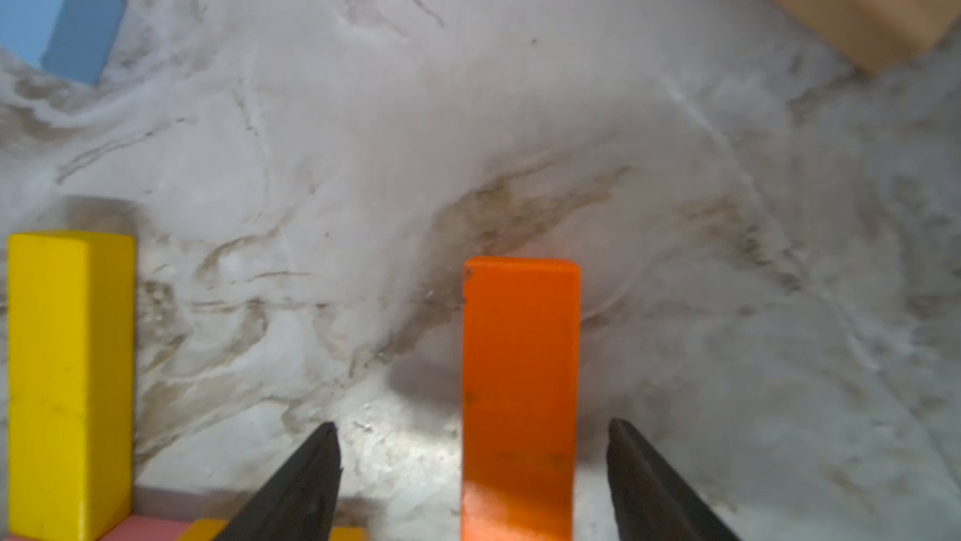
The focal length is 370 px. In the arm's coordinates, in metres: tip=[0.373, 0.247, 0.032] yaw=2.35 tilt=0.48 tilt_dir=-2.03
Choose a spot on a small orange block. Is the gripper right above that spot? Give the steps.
Small orange block: at (518, 359)
Going straight down, the gripper lands at: (478, 442)
Offset right in the image ≈ 0.010 m
Offset up in the image ≈ 0.021 m
Image right, in the arm's axes = (cos(yaw), sin(yaw)) = (cos(2.35), sin(2.35)) = (-0.703, 0.711)
Image up, in the arm's axes = (-sin(yaw), cos(yaw)) = (-0.711, -0.703)
Move = offset right × image right + offset up × image up = 0.010 × (-0.703, 0.711) + 0.021 × (-0.711, -0.703) = (-0.022, -0.008) m
Target = tip + move = (0.373, 0.247) + (-0.022, -0.008) = (0.351, 0.239) m
Length of the move = √((-0.022)² + (-0.008)²) = 0.023 m
Lined up (within 0.02 m)? 0.023 ≥ 0.02, so no
